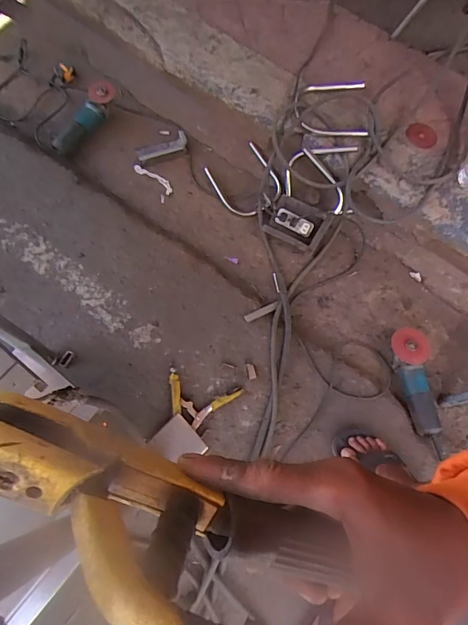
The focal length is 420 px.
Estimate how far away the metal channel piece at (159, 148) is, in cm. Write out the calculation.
Opposite edges: (138, 161), (186, 137)
Real span ≈ 16.3 cm
Apparent span = √((186 − 138)² + (161 − 137)²) = 54 px
Distance = focal length × real span ÷ apparent span = 420 × 16.3 ÷ 54 = 126.8 cm
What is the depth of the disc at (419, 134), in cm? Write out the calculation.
Opposite edges: (405, 135), (437, 136)
Real span ≈ 8.9 cm
Apparent span = √((437 − 405)² + (136 − 135)²) = 32 px
Distance = focal length × real span ÷ apparent span = 420 × 8.9 ÷ 32 = 116.8 cm
